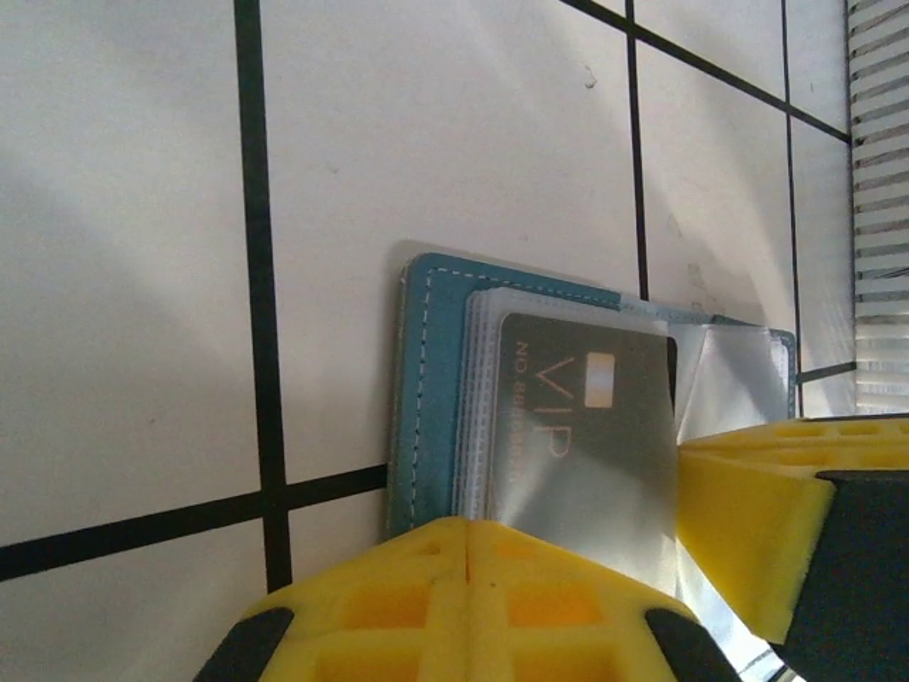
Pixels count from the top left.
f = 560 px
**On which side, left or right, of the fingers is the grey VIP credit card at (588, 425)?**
right

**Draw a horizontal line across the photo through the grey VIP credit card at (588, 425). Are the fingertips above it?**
no

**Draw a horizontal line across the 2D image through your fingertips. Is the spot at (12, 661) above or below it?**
below

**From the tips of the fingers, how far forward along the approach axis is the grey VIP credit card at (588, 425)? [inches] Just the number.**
1.0

